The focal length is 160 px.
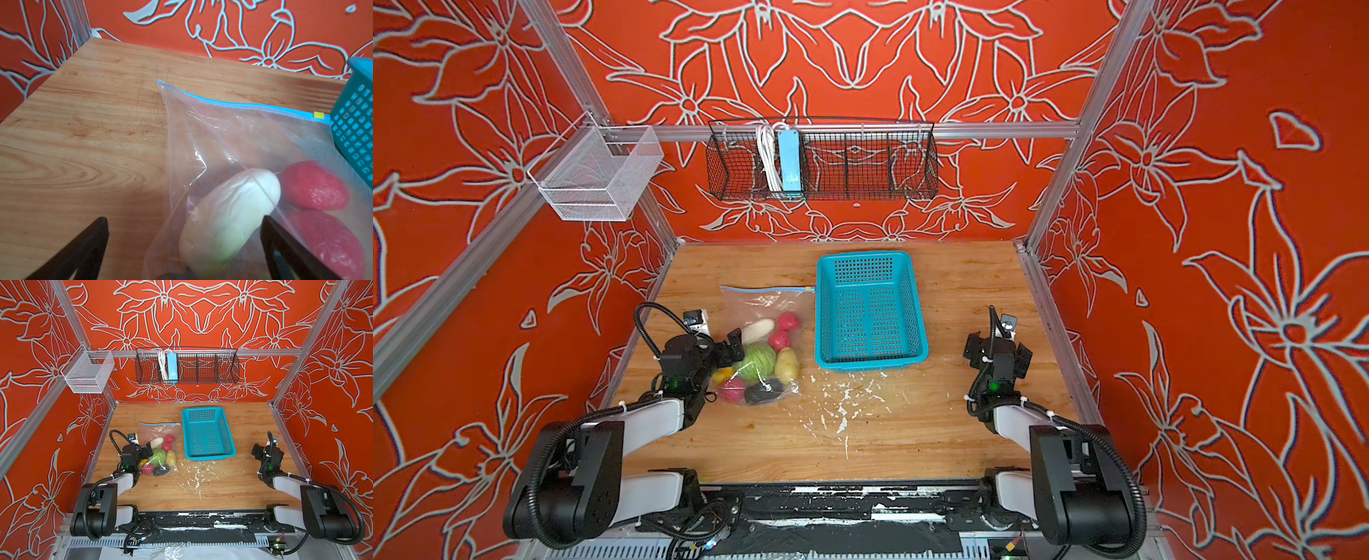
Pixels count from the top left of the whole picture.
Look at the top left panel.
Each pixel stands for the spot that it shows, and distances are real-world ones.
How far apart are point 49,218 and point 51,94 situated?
0.640ft

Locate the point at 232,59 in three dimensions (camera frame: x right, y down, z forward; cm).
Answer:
(13.0, -21.6, 44.2)

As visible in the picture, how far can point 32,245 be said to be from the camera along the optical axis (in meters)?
0.147

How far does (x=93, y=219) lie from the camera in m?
0.166

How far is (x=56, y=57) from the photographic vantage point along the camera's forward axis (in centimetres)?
35.5

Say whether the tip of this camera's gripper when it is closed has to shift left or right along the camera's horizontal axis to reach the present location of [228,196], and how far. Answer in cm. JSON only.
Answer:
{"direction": "right", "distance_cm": 3.9}

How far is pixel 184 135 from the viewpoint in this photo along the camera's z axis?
24.7cm

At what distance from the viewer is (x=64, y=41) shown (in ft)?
1.218

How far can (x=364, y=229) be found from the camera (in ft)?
0.655

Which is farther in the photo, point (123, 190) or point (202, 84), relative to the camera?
point (202, 84)

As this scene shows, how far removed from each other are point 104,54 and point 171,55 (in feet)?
0.512

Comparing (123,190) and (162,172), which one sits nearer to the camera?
(123,190)

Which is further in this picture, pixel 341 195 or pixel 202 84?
pixel 202 84

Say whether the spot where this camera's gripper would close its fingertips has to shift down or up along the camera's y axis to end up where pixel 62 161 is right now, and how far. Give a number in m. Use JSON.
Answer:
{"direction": "up", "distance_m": 0.022}

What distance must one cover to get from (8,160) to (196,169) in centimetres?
23.3

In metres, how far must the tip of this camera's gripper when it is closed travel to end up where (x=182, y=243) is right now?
0.048

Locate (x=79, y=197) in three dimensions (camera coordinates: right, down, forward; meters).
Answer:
(-0.121, 0.060, 0.175)

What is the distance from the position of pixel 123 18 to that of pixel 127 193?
0.412 metres

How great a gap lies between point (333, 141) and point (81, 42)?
23.91 inches

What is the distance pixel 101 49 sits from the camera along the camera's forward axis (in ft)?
1.177

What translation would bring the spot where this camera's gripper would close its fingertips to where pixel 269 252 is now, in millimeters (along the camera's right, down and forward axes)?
(49, 10, -6)

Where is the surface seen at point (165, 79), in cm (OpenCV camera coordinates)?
(-4.4, -12.0, 32.7)

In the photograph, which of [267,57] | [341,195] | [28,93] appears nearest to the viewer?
[341,195]

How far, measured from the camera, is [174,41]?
1.364 ft

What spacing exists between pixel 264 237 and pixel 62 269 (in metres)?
0.100

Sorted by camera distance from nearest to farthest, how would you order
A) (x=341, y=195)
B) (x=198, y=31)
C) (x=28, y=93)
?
(x=341, y=195), (x=28, y=93), (x=198, y=31)

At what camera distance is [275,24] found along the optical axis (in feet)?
1.234
